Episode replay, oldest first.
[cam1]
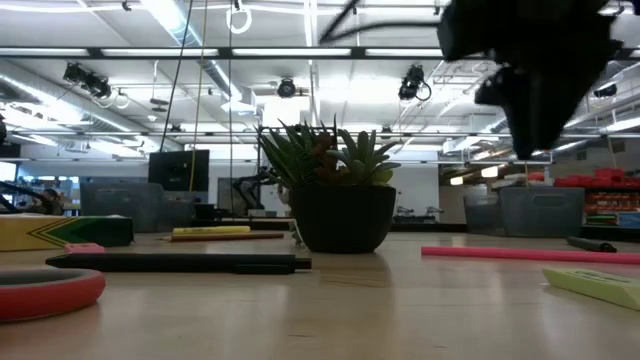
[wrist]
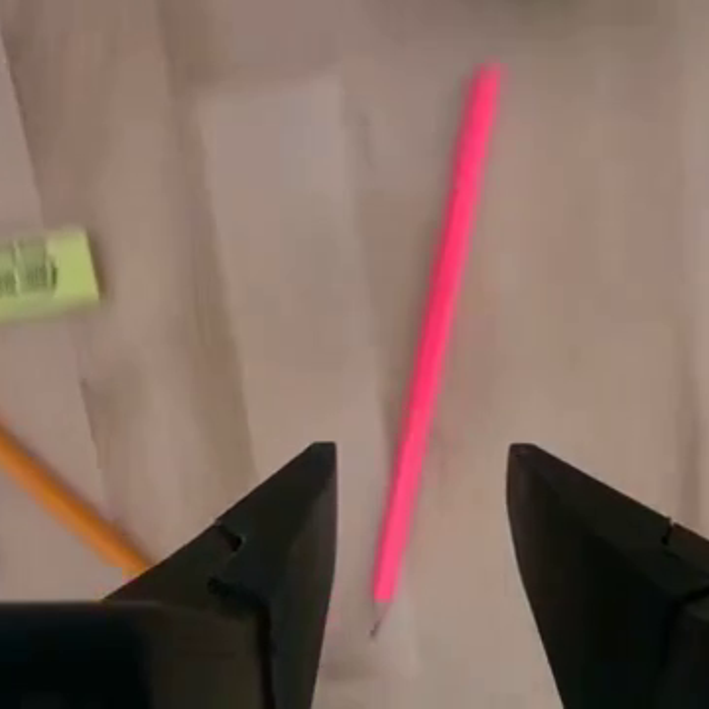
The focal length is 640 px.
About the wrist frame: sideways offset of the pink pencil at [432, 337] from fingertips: Right: 8 millimetres.
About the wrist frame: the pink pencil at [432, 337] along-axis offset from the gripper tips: 82 millimetres.
